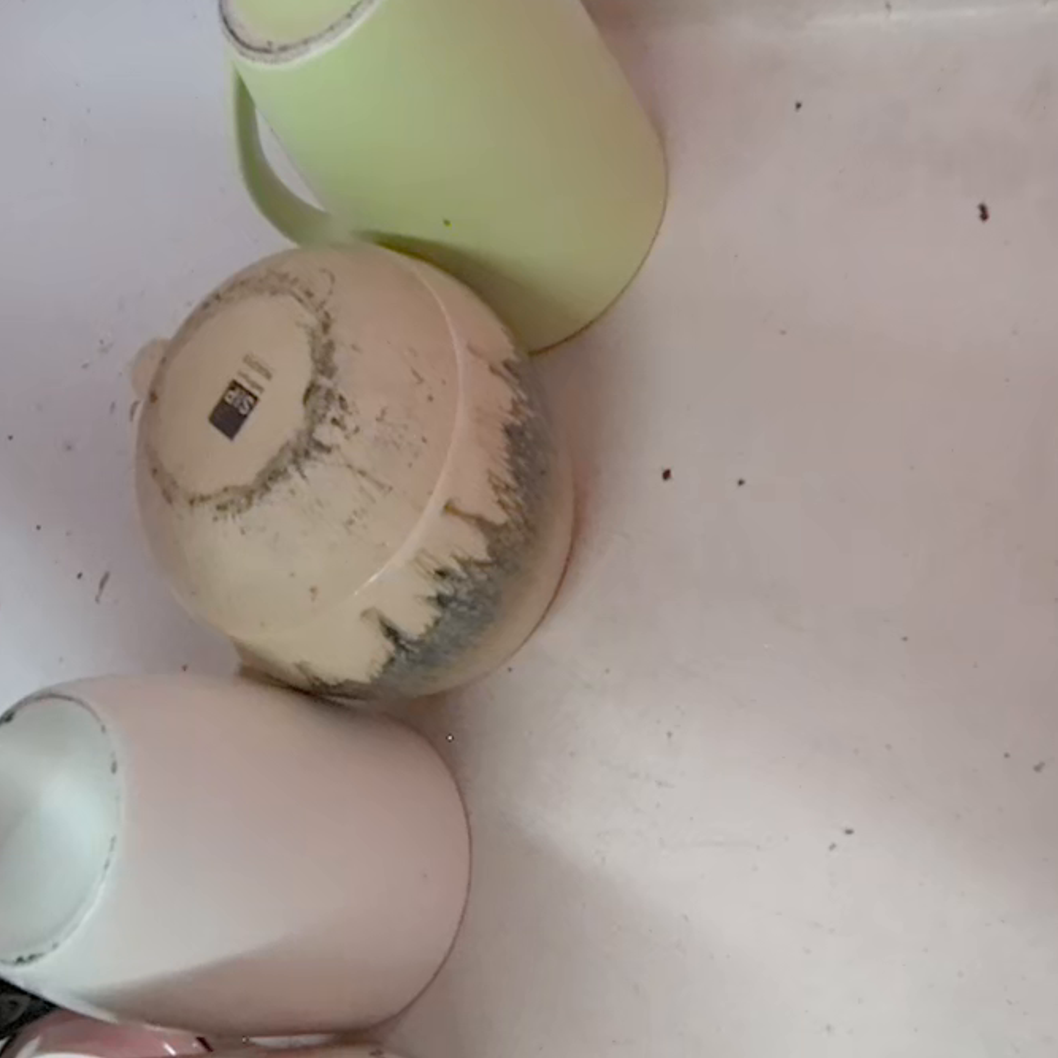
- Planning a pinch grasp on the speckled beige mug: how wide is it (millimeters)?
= 94
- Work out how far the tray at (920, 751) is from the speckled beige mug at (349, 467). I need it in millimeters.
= 135
